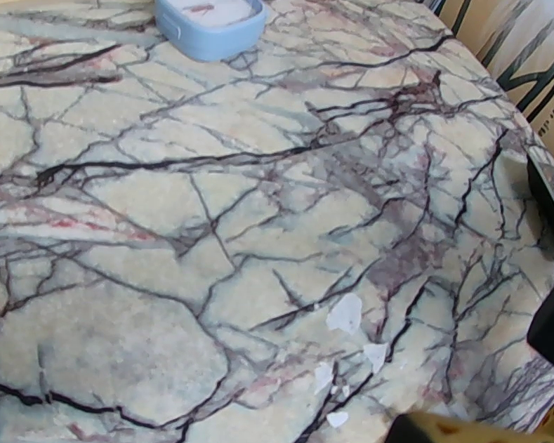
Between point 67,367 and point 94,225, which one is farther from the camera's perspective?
point 94,225

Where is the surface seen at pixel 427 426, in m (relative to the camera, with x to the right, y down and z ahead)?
(0.033, 0.041, 0.085)

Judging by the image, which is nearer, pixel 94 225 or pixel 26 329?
pixel 26 329

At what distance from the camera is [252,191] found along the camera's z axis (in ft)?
1.131

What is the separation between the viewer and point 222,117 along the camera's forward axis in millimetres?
375

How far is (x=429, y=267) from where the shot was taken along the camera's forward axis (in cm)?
37.8

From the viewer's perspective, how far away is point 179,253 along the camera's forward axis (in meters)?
0.294

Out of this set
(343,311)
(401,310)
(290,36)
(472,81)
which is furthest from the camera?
(472,81)

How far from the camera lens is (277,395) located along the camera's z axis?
10.67 inches

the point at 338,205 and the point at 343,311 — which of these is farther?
the point at 338,205

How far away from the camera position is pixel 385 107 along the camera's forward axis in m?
0.476

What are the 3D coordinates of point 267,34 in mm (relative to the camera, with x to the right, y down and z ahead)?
(-5, -195, 467)

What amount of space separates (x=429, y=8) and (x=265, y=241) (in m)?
0.664

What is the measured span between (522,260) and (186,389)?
1.225 feet

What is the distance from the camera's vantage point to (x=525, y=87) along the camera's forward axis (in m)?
0.678

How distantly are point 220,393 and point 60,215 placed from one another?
148mm

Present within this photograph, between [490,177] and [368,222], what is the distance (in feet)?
0.712

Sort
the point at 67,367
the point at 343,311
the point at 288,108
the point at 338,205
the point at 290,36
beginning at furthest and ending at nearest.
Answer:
the point at 290,36 → the point at 288,108 → the point at 338,205 → the point at 343,311 → the point at 67,367

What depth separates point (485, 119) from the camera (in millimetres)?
569

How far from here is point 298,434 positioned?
0.262 meters

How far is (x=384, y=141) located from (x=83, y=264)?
0.302 metres

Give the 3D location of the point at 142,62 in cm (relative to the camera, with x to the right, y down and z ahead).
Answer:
(-11.2, -13.8, 37.6)

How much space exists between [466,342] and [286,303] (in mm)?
167
